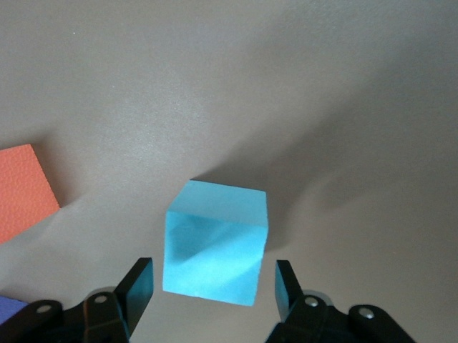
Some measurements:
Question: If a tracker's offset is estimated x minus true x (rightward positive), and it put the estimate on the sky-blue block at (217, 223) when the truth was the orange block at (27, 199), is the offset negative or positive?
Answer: Positive

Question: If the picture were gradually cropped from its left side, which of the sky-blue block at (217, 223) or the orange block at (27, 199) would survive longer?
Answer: The sky-blue block

